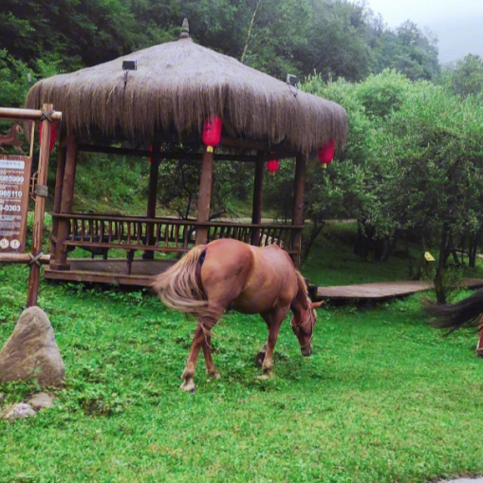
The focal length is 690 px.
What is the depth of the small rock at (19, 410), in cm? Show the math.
Edge pixels: (2, 417), (35, 410)
True span ~ 25.2 cm
Apparent span = sqrt((35 - 2)**2 + (417 - 410)**2) = 34 px
Distance from the camera = focal length * true span / apparent span = 690 * 25.2 / 34 = 511.4 cm
